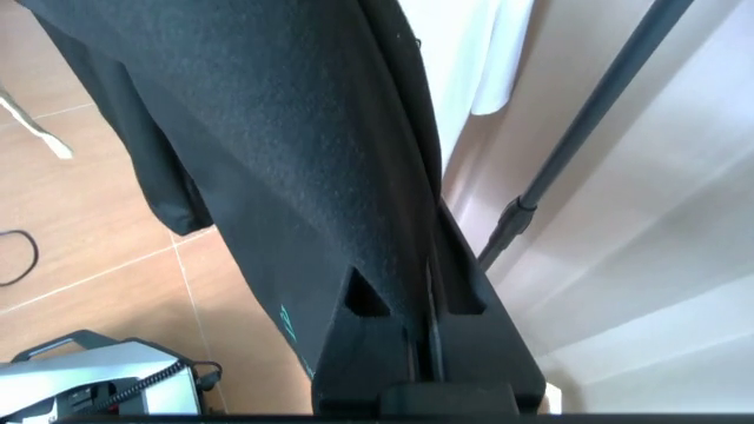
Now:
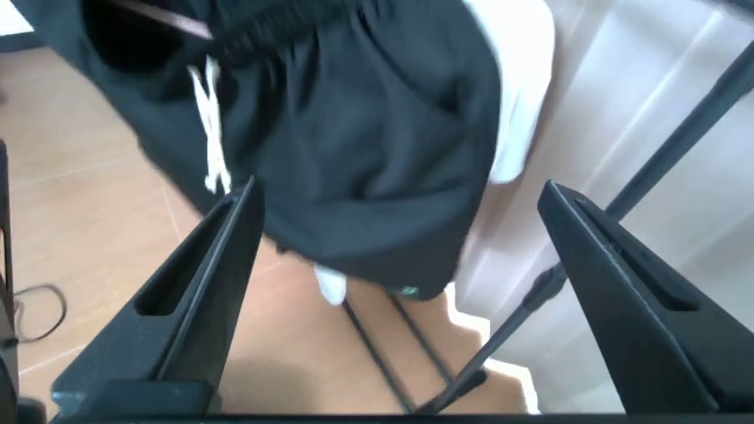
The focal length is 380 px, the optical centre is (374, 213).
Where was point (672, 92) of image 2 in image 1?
out of view
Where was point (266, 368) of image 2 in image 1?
[242, 316]
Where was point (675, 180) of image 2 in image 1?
[678, 102]
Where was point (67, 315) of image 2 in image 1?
[40, 260]
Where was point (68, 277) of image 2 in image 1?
[41, 222]
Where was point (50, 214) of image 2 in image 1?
[22, 159]
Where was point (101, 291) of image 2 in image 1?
[75, 237]
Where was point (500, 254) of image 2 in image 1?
[486, 202]
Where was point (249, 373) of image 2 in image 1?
[224, 321]
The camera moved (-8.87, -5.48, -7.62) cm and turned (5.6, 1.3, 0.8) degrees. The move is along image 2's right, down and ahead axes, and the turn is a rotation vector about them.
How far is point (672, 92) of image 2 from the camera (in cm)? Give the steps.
In image 1: out of view, so can't triangulate
Depth: about 56.5 cm
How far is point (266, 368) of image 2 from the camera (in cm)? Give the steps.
In image 1: (242, 316)
Lens distortion: small
Without the rotation = (242, 316) rotated by (-5.6, -1.3, -0.8) degrees = (230, 360)
Shift in x = 230 - 266 = -36 px
Pixels from centre = 230 - 374 = -144 px
Depth = (focal length * move right - pixels from centre * move ahead) / shift = (380 * (-8.87) - (-144) * (-7.62)) / (-36) = (-3370.6 - 1097.28) / (-36) = -4467.88 / (-36) = 124.1 cm
